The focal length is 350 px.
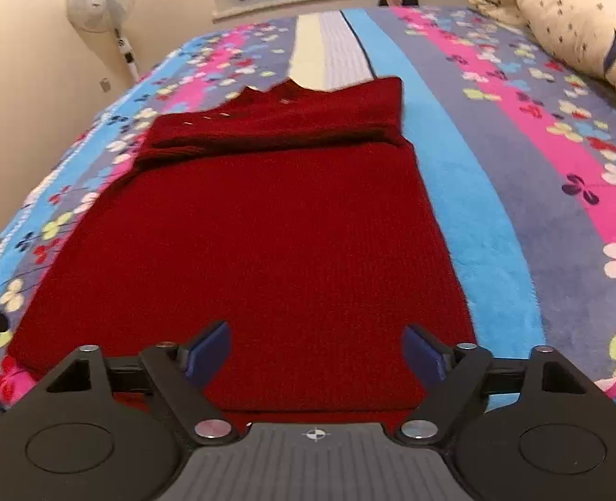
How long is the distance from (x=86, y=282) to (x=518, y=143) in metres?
0.645

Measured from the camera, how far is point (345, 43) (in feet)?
3.046

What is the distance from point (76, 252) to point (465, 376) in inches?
19.67

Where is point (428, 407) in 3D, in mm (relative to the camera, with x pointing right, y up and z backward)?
(24, -32, -63)

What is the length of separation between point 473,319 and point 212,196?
1.132 ft

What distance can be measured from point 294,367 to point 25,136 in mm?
1807

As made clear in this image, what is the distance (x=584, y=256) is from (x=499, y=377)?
338 millimetres

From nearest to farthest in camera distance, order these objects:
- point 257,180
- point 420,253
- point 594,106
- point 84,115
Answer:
1. point 420,253
2. point 257,180
3. point 594,106
4. point 84,115

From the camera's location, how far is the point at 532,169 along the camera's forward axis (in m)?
0.408

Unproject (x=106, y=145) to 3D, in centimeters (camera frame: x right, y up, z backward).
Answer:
(-47.4, 24.3, -70.2)

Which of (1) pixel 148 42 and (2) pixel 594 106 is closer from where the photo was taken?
(2) pixel 594 106

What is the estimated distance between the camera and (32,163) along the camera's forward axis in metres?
1.310

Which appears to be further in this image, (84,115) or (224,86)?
(84,115)

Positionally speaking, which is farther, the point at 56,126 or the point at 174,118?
the point at 56,126

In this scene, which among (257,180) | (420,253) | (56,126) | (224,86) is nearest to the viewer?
(420,253)

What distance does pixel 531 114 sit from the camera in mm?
526

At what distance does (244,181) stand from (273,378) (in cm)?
27.8

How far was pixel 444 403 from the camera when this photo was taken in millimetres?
64

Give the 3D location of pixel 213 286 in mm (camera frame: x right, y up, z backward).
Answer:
(-96, -37, -349)

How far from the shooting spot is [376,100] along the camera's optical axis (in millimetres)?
520

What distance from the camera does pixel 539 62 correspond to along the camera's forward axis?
72.9 cm

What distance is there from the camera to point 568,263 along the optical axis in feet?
0.981

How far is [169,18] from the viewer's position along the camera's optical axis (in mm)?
1736
